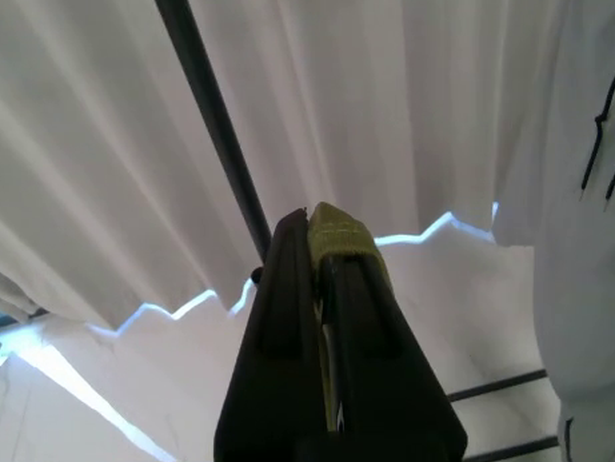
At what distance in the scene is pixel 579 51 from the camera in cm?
50.4

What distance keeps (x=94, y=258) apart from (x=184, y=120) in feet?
1.749

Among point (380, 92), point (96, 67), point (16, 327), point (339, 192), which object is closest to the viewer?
point (96, 67)

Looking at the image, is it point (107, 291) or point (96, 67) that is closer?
point (96, 67)

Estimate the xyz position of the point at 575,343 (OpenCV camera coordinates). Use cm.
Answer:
(35.9, 15.2, 60.9)

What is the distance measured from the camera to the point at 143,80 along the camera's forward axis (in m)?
0.908

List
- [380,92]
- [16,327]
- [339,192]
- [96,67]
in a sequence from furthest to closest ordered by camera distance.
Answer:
1. [16,327]
2. [339,192]
3. [380,92]
4. [96,67]

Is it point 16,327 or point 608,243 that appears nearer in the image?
point 608,243

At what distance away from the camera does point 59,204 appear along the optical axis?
108.0 cm

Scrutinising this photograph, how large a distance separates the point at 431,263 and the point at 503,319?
253mm

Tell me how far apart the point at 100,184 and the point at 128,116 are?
0.212 meters

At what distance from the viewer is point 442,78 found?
3.416ft

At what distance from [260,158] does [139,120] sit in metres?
0.305

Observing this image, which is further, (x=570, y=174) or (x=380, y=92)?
(x=380, y=92)

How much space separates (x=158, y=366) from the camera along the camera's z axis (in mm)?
1292

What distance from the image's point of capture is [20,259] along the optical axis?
3.834 ft

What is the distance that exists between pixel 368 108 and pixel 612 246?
0.674 metres

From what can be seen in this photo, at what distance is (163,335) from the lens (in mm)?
1359

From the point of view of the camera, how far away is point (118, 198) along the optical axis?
1095mm

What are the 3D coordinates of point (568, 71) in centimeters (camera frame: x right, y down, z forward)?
(30.2, -18.5, 52.7)

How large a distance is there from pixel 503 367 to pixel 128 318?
112.4 centimetres

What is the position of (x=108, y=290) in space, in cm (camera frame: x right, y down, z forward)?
(-62.5, 18.7, 132.0)

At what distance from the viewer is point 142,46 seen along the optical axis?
2.828ft
